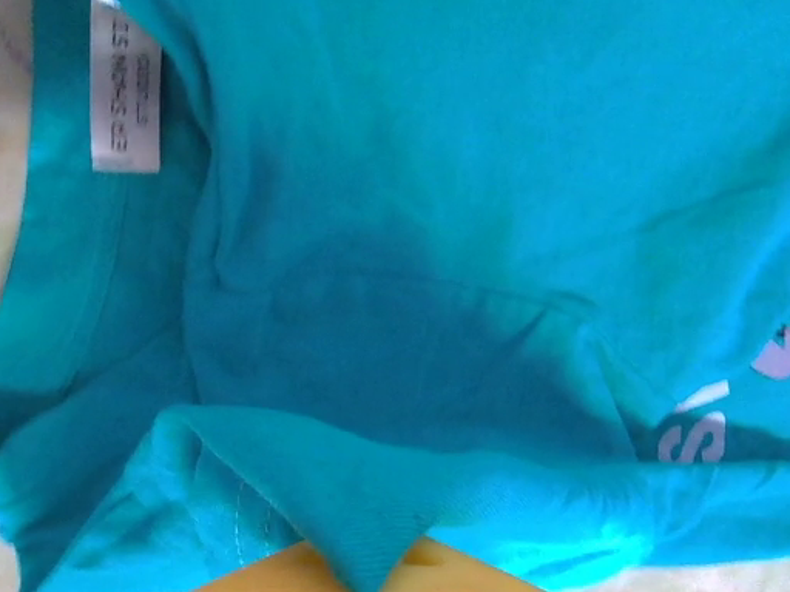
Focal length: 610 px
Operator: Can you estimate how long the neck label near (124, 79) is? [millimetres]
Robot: 37 mm
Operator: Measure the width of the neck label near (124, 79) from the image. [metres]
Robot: 0.016 m
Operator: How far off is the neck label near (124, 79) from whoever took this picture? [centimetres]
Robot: 14.6 cm
